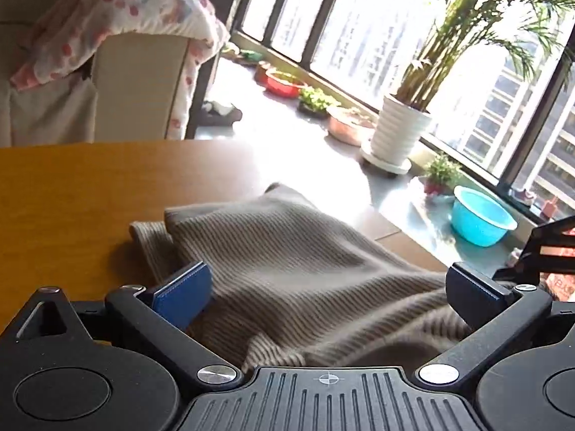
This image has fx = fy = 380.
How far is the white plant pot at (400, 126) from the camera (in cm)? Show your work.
Actual size ~ 25.1 cm
Opposite edges: (375, 127), (414, 145)
Size in pixels = sqrt((414 - 375)**2 + (145 - 127)**2) = 43 px
Distance = focal length * actual size / size in pixels = 380 * 25.1 / 43 = 221.8 cm
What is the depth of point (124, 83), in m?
0.795
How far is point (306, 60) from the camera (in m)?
3.286
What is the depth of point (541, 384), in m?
0.052
